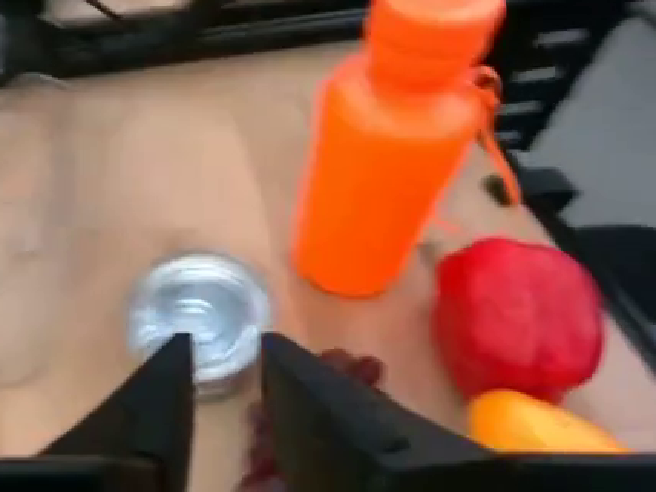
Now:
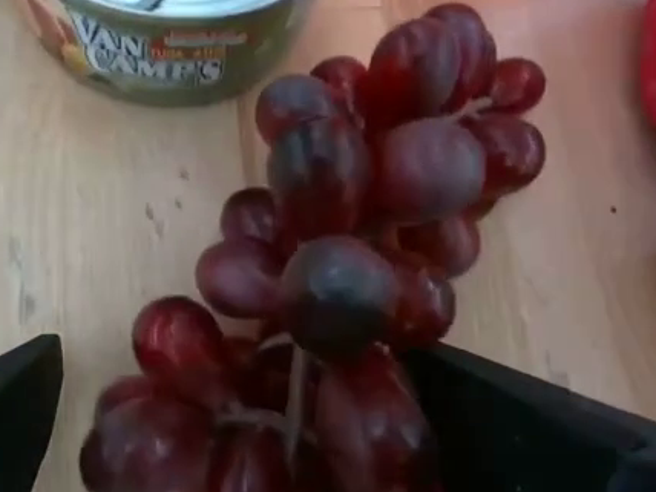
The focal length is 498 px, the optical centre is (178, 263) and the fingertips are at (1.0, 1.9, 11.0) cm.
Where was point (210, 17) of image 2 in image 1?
[223, 377]
